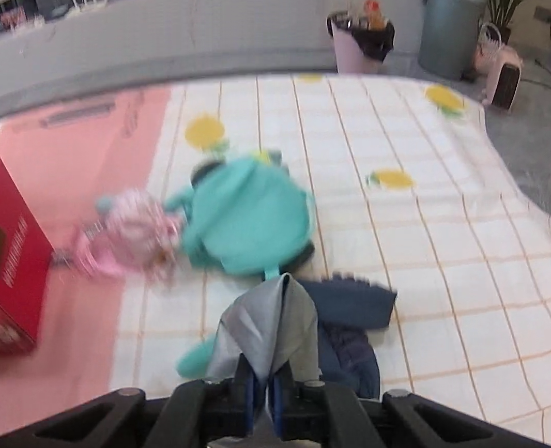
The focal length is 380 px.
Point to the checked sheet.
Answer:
(452, 213)

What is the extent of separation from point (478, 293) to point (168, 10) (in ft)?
5.042

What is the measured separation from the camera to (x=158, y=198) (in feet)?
1.173

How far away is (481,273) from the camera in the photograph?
0.290 m

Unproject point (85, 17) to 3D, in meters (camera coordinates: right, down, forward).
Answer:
(-0.773, -0.887, 1.311)

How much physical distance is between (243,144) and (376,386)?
0.925ft

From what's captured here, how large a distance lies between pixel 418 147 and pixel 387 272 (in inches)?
6.99

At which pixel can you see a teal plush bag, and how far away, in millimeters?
[250,224], 282 millimeters

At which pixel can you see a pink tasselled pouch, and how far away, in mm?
(131,229), 284 mm

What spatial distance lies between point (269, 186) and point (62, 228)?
8.21 inches

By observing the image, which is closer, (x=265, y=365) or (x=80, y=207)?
(x=265, y=365)

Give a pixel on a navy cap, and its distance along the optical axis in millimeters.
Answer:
(349, 337), 245 millimeters

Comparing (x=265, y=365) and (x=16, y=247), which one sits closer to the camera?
(x=265, y=365)

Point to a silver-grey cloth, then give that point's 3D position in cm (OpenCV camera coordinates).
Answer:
(271,331), at (-0.1, 3.1, 11.0)

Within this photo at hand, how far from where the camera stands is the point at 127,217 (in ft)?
0.933

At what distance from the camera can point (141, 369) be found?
0.244 metres

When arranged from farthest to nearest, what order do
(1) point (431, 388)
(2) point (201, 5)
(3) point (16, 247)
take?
(2) point (201, 5), (3) point (16, 247), (1) point (431, 388)

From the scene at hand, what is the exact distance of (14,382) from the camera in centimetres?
23.1

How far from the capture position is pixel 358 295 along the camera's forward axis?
0.824ft

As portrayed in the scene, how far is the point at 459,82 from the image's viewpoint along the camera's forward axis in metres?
1.404

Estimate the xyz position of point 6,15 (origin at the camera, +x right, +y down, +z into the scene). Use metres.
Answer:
(-1.314, -1.109, 1.387)

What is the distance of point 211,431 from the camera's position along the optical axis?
0.080 metres
